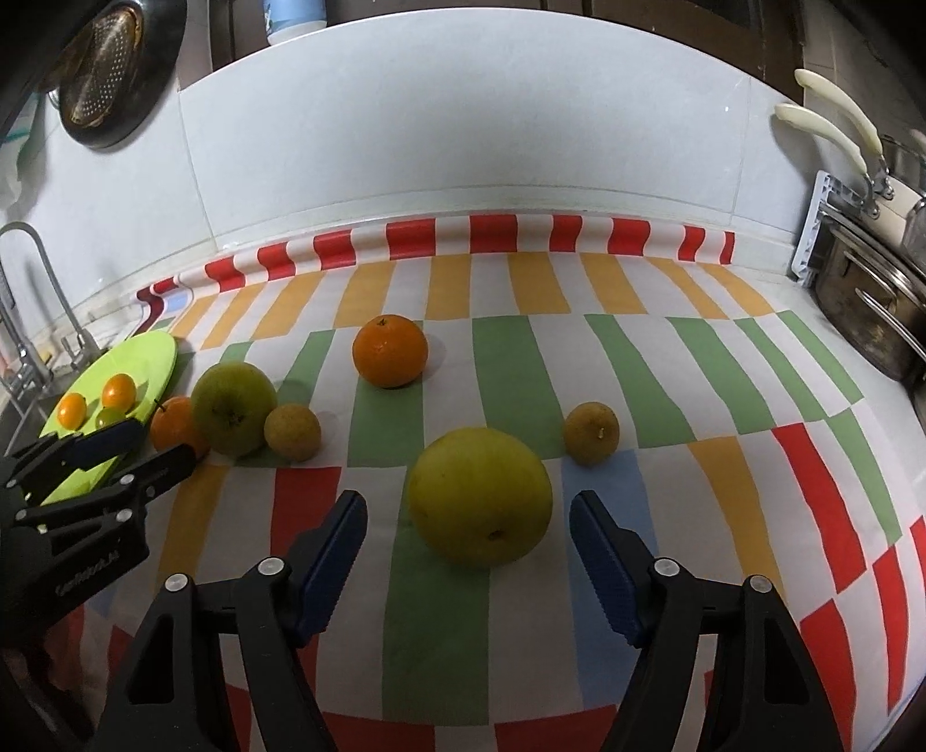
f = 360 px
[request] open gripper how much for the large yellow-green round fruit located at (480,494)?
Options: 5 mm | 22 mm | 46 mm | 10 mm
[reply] 46 mm
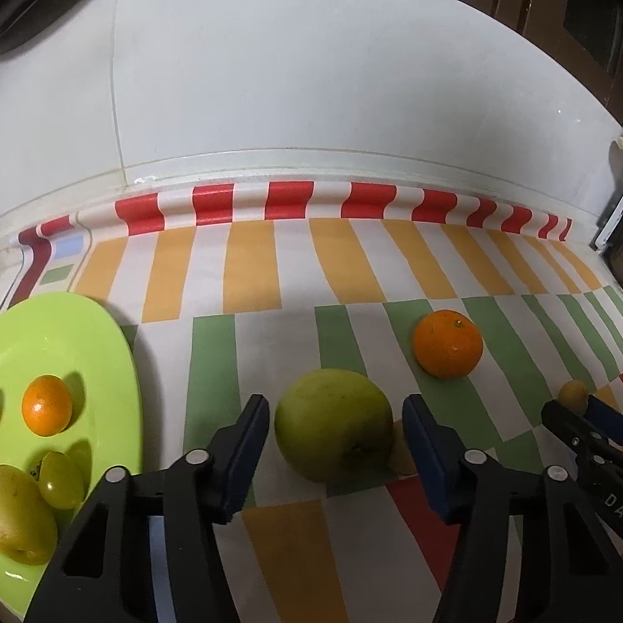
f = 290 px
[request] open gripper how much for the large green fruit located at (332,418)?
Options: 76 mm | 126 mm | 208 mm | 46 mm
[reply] 46 mm
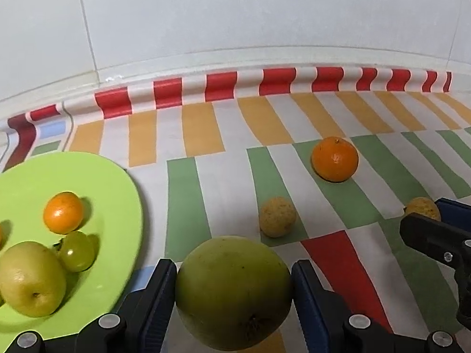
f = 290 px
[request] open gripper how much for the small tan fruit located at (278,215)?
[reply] 26 mm
